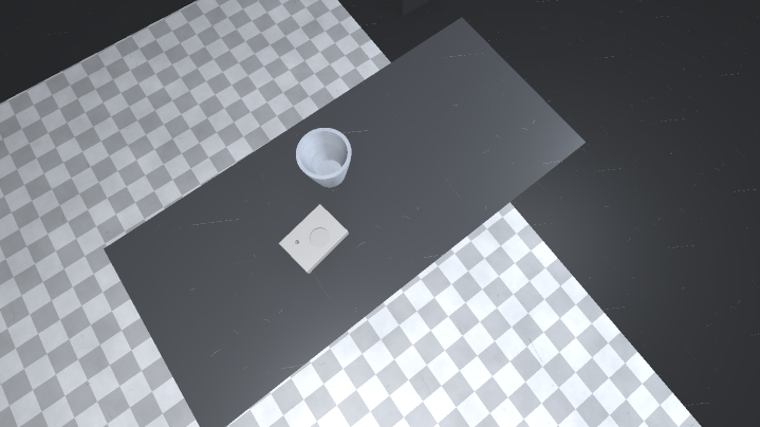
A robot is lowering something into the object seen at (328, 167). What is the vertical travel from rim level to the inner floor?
About 68 millimetres
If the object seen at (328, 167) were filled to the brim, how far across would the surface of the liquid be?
About 57 millimetres
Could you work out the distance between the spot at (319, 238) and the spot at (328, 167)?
About 99 millimetres
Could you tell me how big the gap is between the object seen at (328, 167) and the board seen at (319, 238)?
About 25 millimetres
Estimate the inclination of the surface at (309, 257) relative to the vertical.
About 90°
